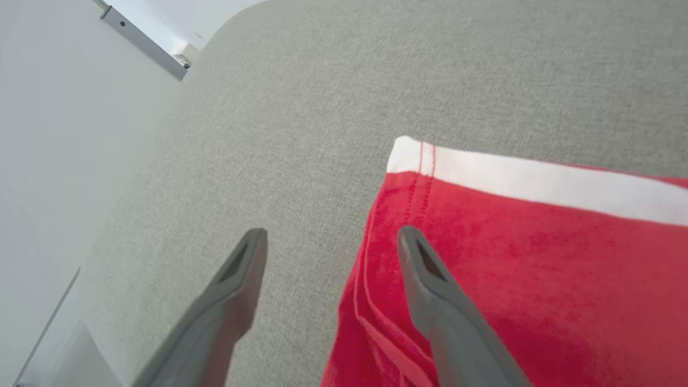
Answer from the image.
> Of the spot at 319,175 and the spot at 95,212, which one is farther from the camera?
The spot at 95,212.
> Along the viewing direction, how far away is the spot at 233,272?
9.0 cm.
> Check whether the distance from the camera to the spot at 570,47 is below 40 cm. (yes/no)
Yes.
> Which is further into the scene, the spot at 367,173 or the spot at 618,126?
The spot at 367,173.
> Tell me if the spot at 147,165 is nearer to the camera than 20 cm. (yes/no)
No.
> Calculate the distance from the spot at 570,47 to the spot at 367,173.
13.9 cm.
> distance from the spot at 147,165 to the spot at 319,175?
30.1 cm.
